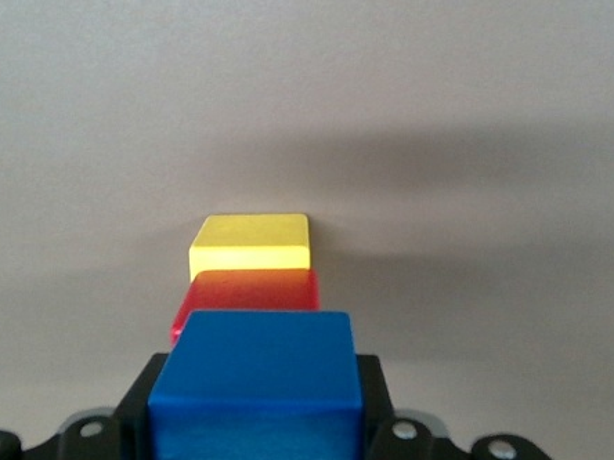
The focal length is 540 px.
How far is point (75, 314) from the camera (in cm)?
27.8
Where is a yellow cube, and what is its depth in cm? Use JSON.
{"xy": [252, 239], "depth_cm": 22.8}
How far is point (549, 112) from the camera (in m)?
0.254
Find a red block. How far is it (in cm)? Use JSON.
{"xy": [252, 290], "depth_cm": 20.2}
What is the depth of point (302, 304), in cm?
19.3
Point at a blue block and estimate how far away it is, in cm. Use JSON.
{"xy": [253, 423], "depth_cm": 12.3}
